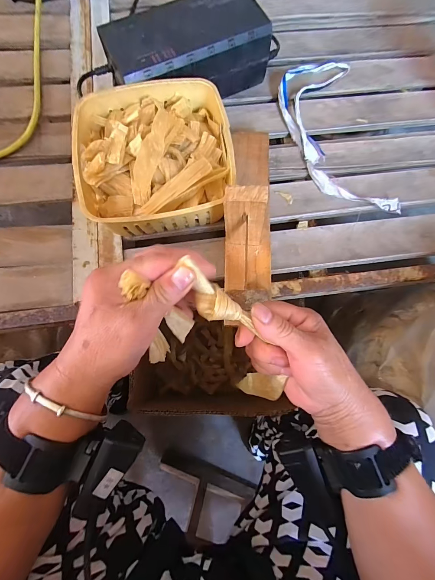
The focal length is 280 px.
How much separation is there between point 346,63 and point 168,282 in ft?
1.686

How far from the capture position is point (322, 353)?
0.219 meters

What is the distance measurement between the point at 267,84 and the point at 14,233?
448 millimetres

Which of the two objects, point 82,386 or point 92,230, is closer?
point 82,386

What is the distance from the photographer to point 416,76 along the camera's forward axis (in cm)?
46.8

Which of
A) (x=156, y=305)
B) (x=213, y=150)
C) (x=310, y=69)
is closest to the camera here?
(x=156, y=305)

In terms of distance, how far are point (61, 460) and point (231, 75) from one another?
50.2 centimetres

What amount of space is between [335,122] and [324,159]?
0.083 meters

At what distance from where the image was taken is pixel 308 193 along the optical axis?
409mm

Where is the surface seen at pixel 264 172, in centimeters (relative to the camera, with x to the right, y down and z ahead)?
(6.6, -16.4, 39.2)

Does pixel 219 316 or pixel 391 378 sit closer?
pixel 219 316

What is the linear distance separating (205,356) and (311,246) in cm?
39.9

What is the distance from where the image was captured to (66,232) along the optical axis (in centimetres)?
39.5

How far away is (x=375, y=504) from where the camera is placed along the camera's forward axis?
0.225 metres

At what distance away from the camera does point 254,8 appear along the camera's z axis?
38.2 cm

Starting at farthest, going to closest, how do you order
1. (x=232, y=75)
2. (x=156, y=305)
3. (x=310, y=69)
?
(x=310, y=69) → (x=232, y=75) → (x=156, y=305)

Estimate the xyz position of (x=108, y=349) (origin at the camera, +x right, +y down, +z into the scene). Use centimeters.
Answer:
(-7.6, 4.1, 19.4)

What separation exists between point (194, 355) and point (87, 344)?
505mm

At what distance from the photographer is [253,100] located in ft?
1.484

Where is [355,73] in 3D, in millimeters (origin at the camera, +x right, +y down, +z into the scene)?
(227, -356, 462)

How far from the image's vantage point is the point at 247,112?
0.446 m

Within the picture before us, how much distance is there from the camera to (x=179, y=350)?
685mm
